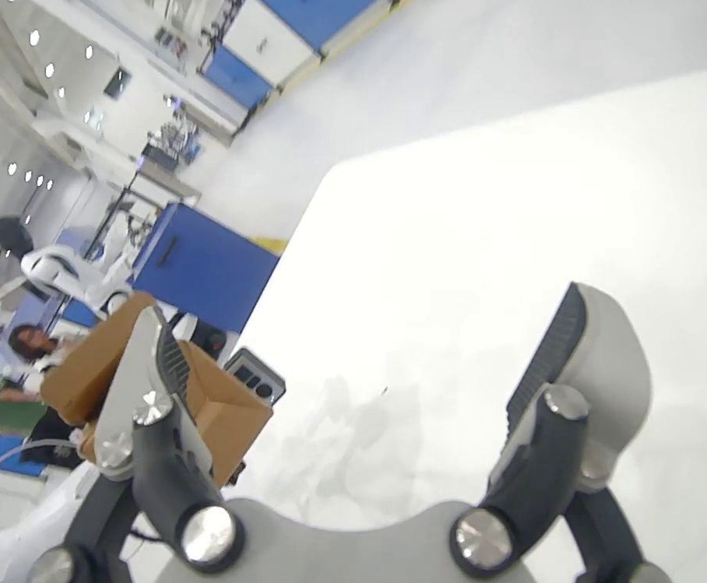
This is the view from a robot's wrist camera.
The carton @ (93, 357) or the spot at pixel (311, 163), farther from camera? The spot at pixel (311, 163)
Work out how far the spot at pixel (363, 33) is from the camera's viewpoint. ~391.3 centimeters
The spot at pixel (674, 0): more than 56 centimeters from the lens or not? Yes
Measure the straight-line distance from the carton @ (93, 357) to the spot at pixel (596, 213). ~41.4 centimeters
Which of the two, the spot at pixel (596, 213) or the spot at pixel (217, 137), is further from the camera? The spot at pixel (217, 137)
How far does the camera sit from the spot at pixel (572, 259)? ~34.6 centimeters
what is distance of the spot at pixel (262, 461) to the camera ~54.8 centimeters
